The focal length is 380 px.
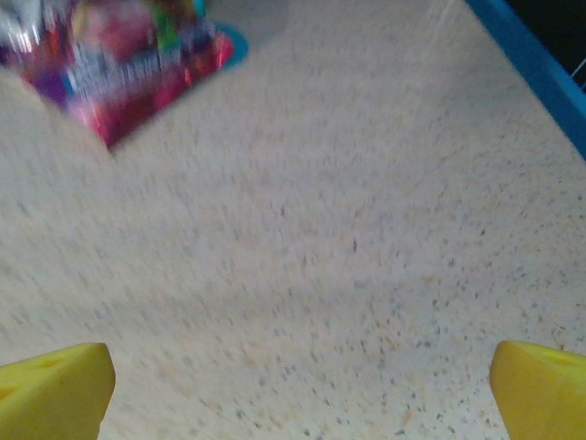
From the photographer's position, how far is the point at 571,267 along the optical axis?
9.09 inches

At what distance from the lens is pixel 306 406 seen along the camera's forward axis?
17.2 centimetres

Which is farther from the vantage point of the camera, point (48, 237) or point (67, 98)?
point (67, 98)

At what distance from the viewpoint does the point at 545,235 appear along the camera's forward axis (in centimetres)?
24.3

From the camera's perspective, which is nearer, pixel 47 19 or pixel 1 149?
pixel 1 149

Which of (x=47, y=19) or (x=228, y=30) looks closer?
(x=47, y=19)

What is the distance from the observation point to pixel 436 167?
268 millimetres

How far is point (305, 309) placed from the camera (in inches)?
7.81

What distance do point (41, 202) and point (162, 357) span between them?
0.392 feet

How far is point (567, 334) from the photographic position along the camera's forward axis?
205 millimetres

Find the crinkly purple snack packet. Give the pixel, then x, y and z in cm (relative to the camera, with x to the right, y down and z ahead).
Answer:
(110, 63), at (-11.6, -10.0, 24.2)

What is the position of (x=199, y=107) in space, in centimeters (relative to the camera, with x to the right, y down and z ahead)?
(-6.8, -8.2, 27.8)

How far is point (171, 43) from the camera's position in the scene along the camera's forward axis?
0.264 metres

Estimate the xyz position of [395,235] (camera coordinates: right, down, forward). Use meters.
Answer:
(0.063, 0.009, 0.231)

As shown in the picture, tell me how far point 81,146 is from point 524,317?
28.7 cm

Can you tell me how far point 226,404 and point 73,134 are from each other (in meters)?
0.198

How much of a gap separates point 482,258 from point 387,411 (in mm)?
110

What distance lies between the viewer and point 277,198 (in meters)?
0.238
